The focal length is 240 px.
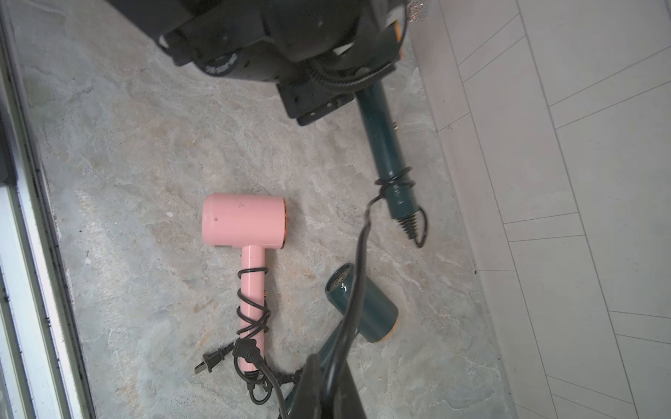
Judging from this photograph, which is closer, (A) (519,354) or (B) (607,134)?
(B) (607,134)

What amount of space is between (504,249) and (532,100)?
27.6 cm

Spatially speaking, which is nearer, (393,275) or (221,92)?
(221,92)

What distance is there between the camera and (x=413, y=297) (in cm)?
50.4

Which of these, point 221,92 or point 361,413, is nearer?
point 361,413

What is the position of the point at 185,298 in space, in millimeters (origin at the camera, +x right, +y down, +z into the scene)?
(-223, 123, 345)

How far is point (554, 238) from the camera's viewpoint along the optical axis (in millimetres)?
469

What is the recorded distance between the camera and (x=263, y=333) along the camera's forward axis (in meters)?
0.349

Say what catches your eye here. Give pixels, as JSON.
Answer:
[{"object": "cord", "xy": [358, 258]}]

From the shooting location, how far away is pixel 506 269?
0.554 meters

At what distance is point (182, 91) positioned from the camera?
40.0 centimetres

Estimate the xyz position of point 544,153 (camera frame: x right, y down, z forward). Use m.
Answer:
(0.372, -0.092, 0.464)

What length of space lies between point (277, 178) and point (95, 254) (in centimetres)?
27.5

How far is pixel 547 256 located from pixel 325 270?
42.6 cm

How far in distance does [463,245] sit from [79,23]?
79.0cm

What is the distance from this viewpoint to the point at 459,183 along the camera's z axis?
2.022 ft

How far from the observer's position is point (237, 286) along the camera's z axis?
0.375m

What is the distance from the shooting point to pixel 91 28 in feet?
1.204
